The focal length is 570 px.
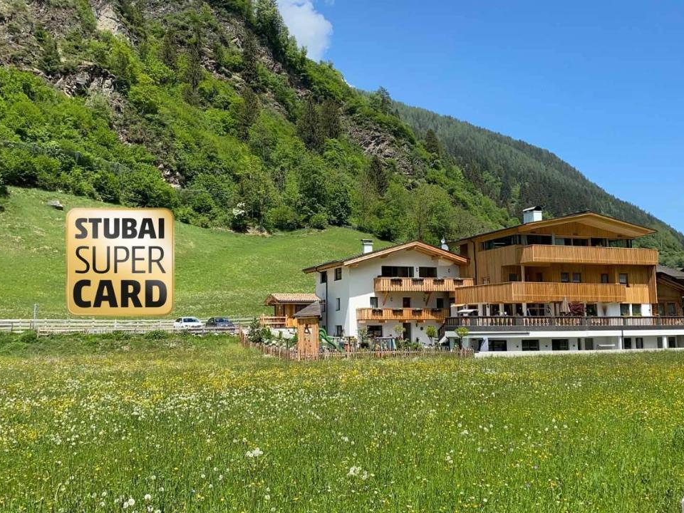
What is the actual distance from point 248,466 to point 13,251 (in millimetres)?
72628

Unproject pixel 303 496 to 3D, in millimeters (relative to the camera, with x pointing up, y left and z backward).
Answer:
(-3258, 513, -7795)

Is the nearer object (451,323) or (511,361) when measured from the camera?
(511,361)

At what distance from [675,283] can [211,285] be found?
2097 inches

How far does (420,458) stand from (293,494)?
2699 mm

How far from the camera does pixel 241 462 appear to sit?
9496mm

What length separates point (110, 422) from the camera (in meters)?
13.3

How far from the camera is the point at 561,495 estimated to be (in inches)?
305

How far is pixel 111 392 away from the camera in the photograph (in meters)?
18.8

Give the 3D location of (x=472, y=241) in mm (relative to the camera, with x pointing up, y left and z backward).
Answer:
(1342, -11457, -50221)

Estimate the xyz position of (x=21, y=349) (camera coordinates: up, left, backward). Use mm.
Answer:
(-6067, 20859, -38055)

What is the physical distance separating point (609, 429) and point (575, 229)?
39.4 metres

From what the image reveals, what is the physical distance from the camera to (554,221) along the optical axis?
45.9 m

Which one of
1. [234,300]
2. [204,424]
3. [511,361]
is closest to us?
[204,424]

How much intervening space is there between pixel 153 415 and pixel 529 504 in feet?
32.1

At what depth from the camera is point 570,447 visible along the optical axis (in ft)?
33.9

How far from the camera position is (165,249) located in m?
10.7

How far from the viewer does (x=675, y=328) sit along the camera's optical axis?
44.5 metres

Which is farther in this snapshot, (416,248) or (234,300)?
(234,300)

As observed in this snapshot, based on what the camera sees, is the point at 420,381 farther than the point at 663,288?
No

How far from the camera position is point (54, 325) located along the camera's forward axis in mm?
45764

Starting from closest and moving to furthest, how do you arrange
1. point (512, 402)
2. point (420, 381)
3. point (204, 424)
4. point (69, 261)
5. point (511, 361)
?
point (69, 261) < point (204, 424) < point (512, 402) < point (420, 381) < point (511, 361)

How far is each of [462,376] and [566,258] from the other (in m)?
26.0
